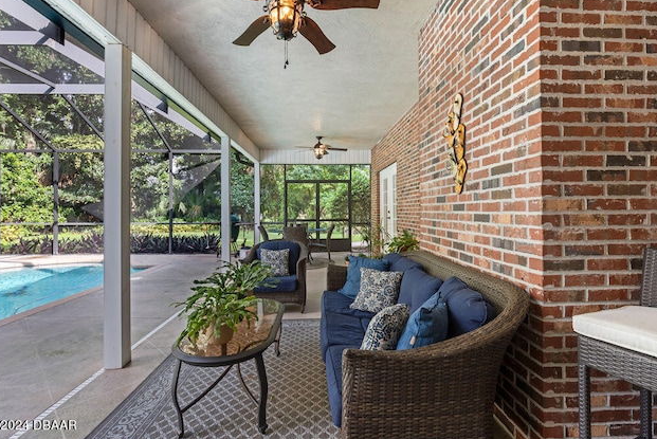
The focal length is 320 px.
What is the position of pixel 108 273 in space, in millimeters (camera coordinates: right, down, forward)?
(-1720, 422, 2513)

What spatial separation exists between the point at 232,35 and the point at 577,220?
10.5 ft

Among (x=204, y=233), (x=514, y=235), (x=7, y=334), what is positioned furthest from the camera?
(x=204, y=233)

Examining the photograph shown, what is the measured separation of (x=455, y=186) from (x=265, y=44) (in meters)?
2.42

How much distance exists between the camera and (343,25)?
2.98 metres

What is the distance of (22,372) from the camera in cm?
241

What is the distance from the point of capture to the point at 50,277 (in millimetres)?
6209

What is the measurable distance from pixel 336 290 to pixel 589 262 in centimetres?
223

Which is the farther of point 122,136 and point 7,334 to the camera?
point 7,334

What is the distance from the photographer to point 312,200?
31.5ft

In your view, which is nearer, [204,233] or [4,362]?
[4,362]

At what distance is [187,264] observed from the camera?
751 cm

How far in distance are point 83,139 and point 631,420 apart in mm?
10984

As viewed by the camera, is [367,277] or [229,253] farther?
[229,253]

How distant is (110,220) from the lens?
2.50m

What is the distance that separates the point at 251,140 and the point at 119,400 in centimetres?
670

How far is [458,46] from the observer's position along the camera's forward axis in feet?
7.55

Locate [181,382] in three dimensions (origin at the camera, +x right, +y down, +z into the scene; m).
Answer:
(-1.06, 1.17, 2.31)

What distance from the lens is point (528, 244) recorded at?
1.56 metres

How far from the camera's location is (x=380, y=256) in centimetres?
496

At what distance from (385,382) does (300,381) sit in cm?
128

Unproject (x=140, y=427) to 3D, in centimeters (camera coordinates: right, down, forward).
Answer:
(-106, 118, 181)

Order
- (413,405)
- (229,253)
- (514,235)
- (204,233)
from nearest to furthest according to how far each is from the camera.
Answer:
(413,405) → (514,235) → (229,253) → (204,233)
